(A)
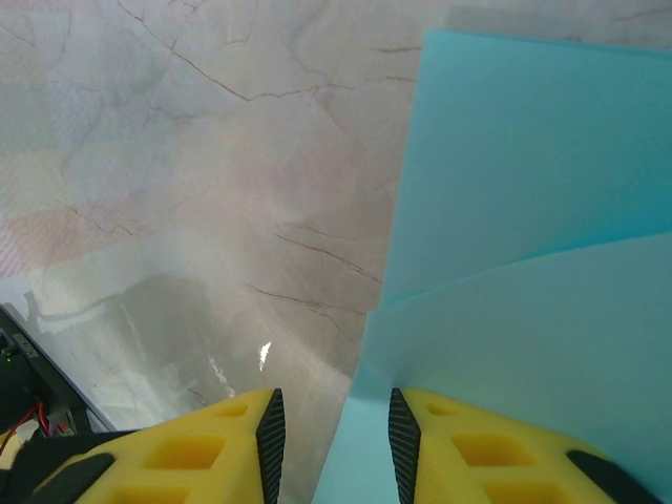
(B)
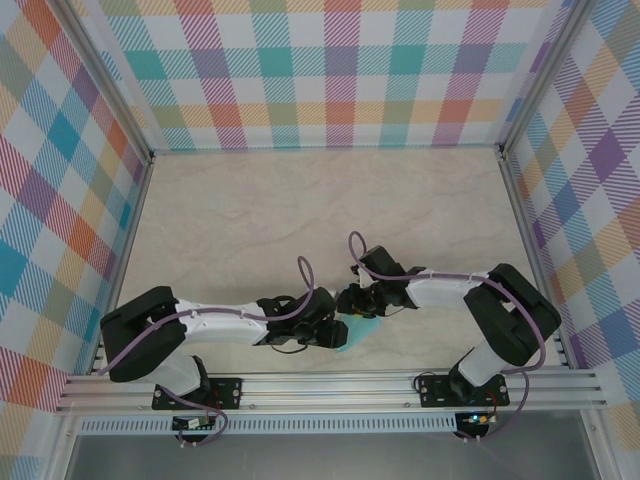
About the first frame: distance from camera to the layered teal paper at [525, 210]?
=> 6.1 centimeters
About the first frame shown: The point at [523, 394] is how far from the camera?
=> 6.8 centimeters
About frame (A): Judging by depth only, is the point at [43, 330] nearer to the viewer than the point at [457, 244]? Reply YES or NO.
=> NO
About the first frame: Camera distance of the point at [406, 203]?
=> 7.5 centimeters
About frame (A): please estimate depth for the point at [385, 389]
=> 9.2 centimeters
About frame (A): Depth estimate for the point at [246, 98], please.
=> 9.3 centimeters
